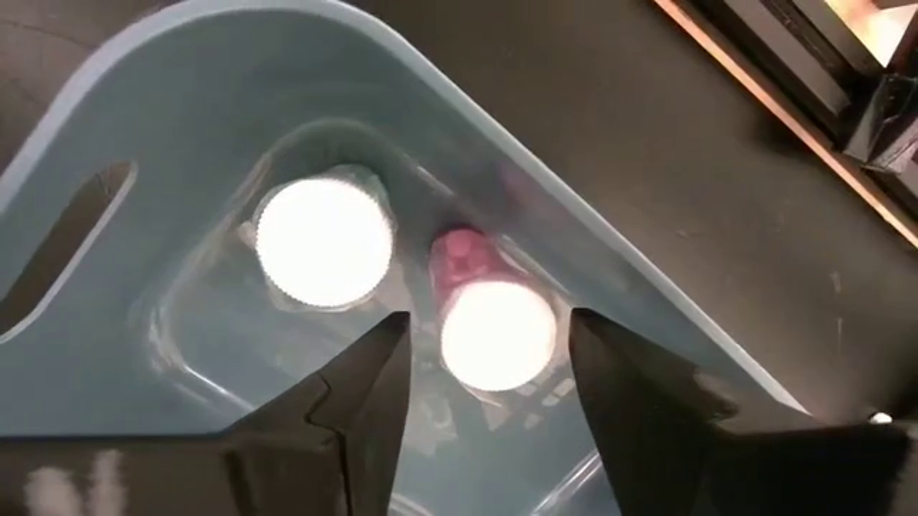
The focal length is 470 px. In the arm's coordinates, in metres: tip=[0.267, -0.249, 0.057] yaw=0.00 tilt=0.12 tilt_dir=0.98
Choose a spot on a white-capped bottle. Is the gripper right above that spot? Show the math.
White-capped bottle: at (498, 333)
Spot straight below the gripper: (500, 335)
Offset right in the picture ≈ -0.001 m
Offset up in the picture ≈ 0.001 m
Picture right, in the arm's axes = (cos(yaw), sin(yaw)) = (cos(0.00), sin(0.00)) = (1.000, 0.000)
Picture up, in the arm's axes = (-sin(yaw), cos(yaw)) = (0.000, 1.000)
Move = offset right × picture right + offset up × picture up = -0.001 × (1.000, 0.000) + 0.001 × (0.000, 1.000) = (-0.001, 0.001) m
Goal = tip + move = (0.267, -0.249) + (-0.001, 0.001) = (0.266, -0.248) m
Distance to move = √((-0.001)² + 0.001²) = 0.001 m
Lined up (within 0.02 m)? 0.001 < 0.02, so yes
